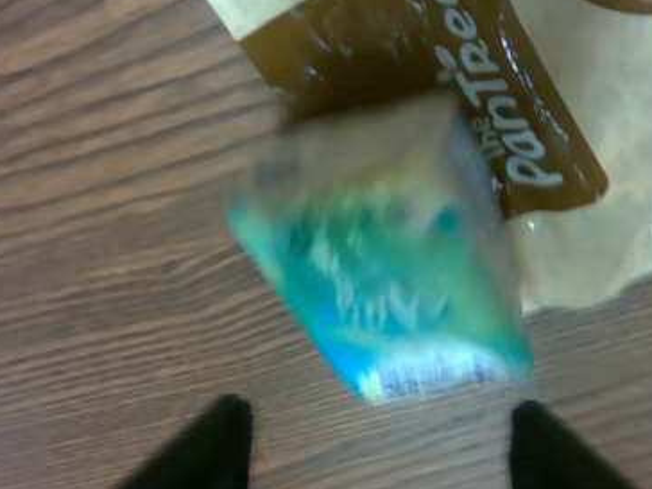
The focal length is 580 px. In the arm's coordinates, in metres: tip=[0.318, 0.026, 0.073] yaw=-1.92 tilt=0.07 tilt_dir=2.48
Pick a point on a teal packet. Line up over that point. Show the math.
Teal packet: pixel (364, 208)
Going straight down, the gripper lands at: (388, 319)
Error right in the picture ≈ -0.005 m
Error up in the picture ≈ 0.023 m
Picture right, in the arm's axes = (cos(yaw), sin(yaw)) = (cos(-1.92), sin(-1.92)) = (-0.342, -0.940)
Picture up, in the arm's axes = (-sin(yaw), cos(yaw)) = (0.940, -0.342)
Move = error right * picture right + error up * picture up = -0.005 * (-0.342, -0.940) + 0.023 * (0.940, -0.342) = (0.023, -0.003) m
New position = tip + move = (0.318, 0.026) + (0.023, -0.003) = (0.341, 0.023) m
Length of the move = sqrt(0.023^2 + (-0.003)^2) = 0.023 m
Lined up before moving (within 0.02 m)? 0.023 >= 0.02, so no
